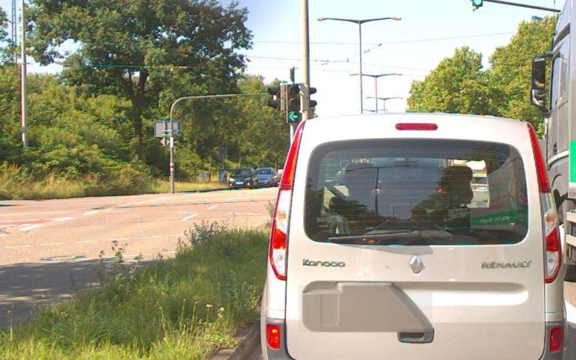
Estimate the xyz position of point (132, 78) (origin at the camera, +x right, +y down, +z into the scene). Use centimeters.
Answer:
(-1179, -741, 7319)

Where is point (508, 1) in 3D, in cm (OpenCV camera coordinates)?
(562, -436, 2341)

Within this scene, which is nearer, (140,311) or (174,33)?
(140,311)

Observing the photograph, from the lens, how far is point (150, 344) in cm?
661

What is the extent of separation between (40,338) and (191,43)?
6865 centimetres

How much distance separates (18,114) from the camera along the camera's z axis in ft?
202

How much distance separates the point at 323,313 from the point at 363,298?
0.26 meters

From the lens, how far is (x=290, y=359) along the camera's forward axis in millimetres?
4957

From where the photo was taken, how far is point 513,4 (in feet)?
77.0

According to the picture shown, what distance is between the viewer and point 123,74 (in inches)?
2836

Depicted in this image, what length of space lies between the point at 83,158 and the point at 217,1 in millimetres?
25692

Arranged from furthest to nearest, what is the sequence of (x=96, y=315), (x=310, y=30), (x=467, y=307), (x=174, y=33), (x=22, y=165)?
1. (x=174, y=33)
2. (x=22, y=165)
3. (x=310, y=30)
4. (x=96, y=315)
5. (x=467, y=307)

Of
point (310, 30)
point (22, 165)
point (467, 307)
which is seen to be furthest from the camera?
point (22, 165)

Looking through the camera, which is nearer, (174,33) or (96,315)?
(96,315)

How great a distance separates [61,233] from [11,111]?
39.1 meters

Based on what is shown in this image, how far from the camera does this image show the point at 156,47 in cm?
7155

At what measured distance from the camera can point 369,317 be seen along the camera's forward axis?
5100mm

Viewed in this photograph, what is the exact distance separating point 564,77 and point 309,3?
12.2 meters

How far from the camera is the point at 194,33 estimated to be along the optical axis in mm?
74111

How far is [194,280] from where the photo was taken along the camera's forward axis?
988cm

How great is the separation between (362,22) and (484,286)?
181 feet

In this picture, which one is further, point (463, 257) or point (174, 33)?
point (174, 33)

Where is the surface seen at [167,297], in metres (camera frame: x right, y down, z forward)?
(-1.04, 0.97, 8.27)
